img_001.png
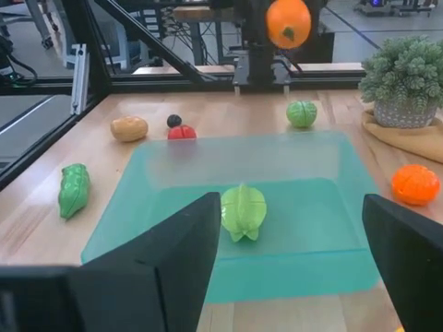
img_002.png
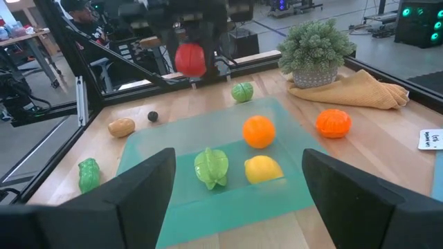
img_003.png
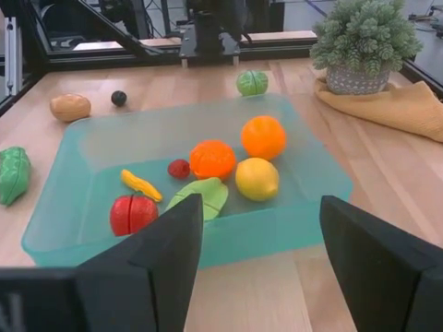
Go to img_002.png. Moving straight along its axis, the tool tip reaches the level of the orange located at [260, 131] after 23.2 centimetres.
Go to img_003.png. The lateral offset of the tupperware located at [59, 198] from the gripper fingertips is 16.4 centimetres to the left.
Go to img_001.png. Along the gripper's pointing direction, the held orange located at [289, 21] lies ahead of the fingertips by 27.4 centimetres.
